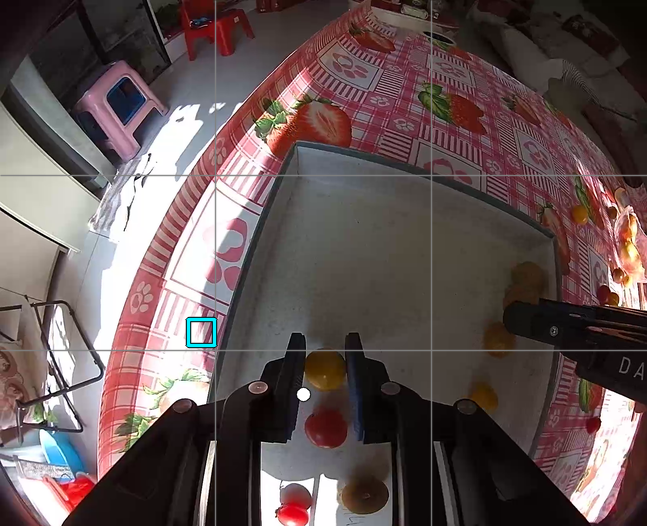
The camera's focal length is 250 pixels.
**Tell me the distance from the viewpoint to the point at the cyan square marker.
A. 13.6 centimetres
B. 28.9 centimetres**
A. 13.6 centimetres

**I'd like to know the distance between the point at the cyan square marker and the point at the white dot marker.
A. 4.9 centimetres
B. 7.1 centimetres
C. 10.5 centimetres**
B. 7.1 centimetres

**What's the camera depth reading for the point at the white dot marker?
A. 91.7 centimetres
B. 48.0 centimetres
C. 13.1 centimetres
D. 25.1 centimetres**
C. 13.1 centimetres

